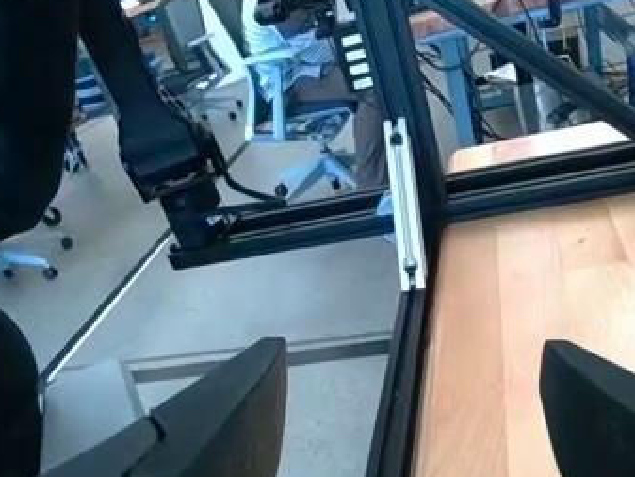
The distance between the lens and the point at (345, 355) is 1.78 meters.
The camera depth at the point at (325, 21) is 1.80 meters.
Of the point at (185, 49) and the point at (632, 438), the one nearer the lens is the point at (632, 438).
The point at (321, 46) lies at roughly 1.83 meters from the camera.
From the viewpoint of this photo, the point at (159, 29) is 3.88 meters away.
